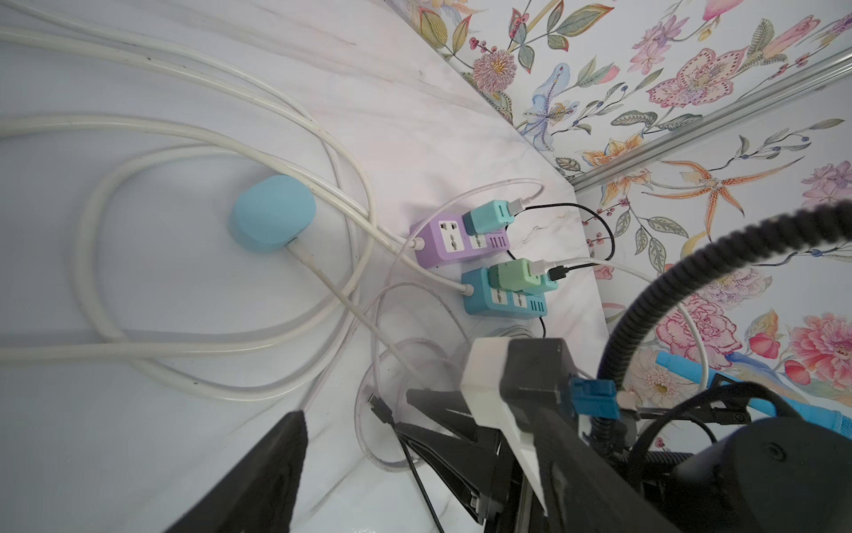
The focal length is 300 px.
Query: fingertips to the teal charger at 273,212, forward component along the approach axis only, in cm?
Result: 13.3 centimeters
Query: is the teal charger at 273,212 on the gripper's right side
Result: nope
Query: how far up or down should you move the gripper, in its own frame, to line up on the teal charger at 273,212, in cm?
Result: up: 2.4 centimeters
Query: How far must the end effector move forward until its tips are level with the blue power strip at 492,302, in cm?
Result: 22.9 centimeters
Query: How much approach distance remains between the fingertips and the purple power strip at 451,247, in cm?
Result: 23.2 centimeters
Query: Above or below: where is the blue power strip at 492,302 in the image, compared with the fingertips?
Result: above
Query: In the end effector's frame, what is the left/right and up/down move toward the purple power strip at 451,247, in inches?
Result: right: 1.2 inches and down: 1.8 inches
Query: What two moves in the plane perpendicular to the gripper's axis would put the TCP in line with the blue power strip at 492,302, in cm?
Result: right: 8.3 centimeters and down: 11.2 centimeters
